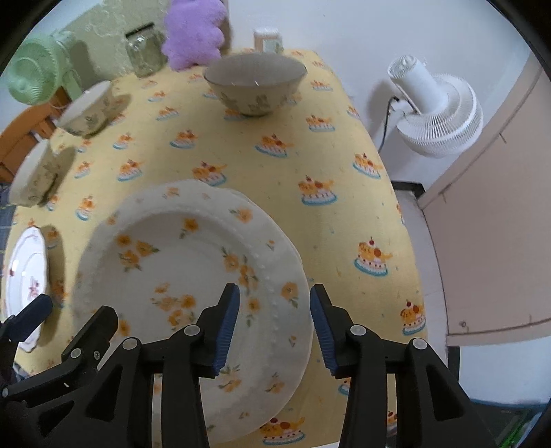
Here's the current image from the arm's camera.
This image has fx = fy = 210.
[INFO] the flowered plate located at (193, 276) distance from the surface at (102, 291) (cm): 9
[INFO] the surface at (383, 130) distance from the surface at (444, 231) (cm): 79
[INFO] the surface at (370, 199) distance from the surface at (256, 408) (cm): 22
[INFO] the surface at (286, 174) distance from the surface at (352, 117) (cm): 17
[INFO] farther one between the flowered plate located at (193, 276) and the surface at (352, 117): surface at (352, 117)
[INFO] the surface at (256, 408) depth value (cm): 10
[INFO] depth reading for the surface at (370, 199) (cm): 21
